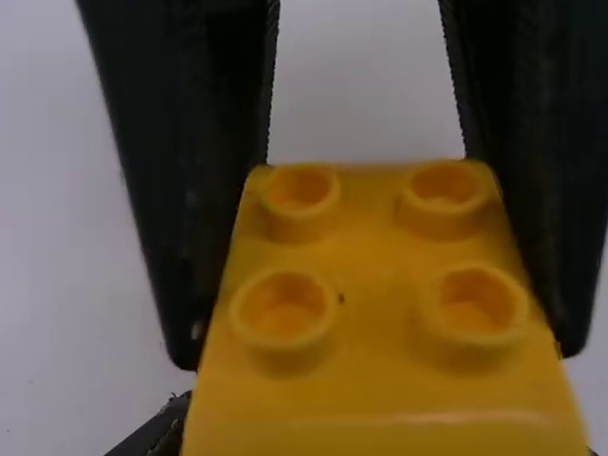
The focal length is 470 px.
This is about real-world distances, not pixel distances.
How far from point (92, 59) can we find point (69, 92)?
25 millimetres

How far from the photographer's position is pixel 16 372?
0.114 meters

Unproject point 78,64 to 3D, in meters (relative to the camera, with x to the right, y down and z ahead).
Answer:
(-0.096, -0.070, 0.210)

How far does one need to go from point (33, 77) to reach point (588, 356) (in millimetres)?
226

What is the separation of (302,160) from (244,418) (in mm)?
124

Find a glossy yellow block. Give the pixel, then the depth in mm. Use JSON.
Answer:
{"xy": [369, 317], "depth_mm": 48}

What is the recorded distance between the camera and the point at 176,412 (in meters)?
0.076

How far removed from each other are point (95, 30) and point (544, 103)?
4.4 centimetres

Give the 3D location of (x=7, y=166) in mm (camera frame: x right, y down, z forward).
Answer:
(-100, -20, 165)

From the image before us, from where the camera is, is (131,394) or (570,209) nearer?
(570,209)

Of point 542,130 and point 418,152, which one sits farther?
point 418,152

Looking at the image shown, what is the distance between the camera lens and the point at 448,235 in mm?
55

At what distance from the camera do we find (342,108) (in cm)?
18.0

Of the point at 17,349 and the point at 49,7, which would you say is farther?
the point at 49,7

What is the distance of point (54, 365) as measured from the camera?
0.375 ft

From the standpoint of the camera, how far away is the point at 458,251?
53 millimetres

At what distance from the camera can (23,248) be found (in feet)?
0.459

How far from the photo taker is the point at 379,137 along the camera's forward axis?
16.7 cm
